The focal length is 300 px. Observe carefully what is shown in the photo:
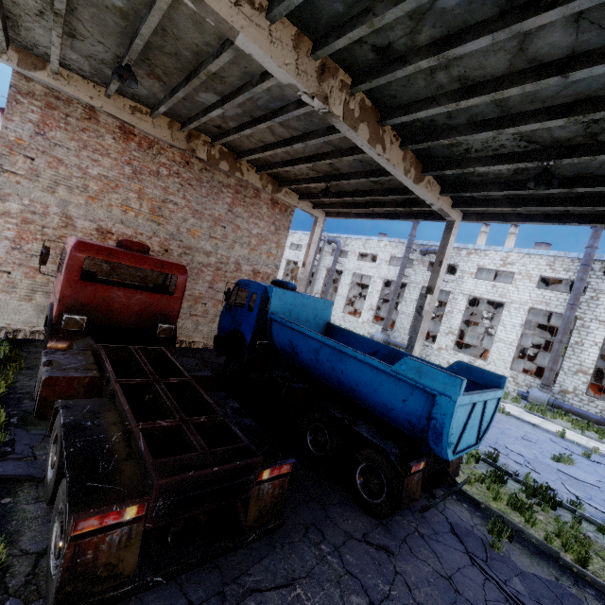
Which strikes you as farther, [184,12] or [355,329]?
[355,329]

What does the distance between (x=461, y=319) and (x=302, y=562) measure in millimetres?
26667

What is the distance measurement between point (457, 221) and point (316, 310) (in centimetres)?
582

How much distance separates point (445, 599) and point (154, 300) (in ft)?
28.6

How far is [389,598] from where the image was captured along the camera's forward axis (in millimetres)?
4445

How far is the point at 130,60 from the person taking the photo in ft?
22.5

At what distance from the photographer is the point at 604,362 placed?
32.9m

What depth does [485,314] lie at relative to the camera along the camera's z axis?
63312 mm

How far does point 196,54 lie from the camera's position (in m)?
6.64

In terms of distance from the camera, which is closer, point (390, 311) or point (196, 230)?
point (196, 230)

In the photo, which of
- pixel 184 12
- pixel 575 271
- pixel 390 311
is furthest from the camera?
pixel 390 311

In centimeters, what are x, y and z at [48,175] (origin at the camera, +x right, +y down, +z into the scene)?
(-783, -392, 934)

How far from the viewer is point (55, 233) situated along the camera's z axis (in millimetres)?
9742

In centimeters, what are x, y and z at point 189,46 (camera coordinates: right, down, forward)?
(-240, -544, 643)

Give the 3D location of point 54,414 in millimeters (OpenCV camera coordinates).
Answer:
(-4047, 1827, 4934)

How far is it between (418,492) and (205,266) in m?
11.1

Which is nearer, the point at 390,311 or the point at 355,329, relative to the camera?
the point at 390,311

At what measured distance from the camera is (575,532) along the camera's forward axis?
687 cm

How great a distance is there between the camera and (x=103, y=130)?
9.94 meters

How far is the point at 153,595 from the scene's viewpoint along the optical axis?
145 inches

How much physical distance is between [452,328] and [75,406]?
28531 mm

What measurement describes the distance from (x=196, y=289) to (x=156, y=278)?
5.53 feet

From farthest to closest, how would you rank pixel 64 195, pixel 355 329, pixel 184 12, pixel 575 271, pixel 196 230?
pixel 355 329
pixel 575 271
pixel 196 230
pixel 64 195
pixel 184 12
